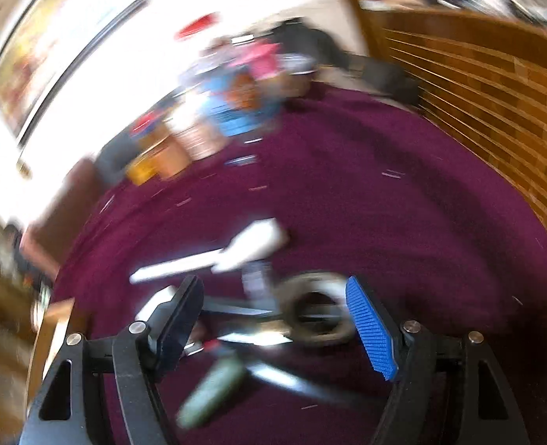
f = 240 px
the surface at (151,86) depth estimate (inches): 51.6
the surface at (268,291) camera range (inches): 6.7
more distant: the surface at (345,182) or the surface at (76,197): surface at (76,197)
measured distance the surface at (76,197) to the surface at (80,178) (inches): 6.4
the surface at (268,291) to the surface at (345,182) dist (inches): 5.2
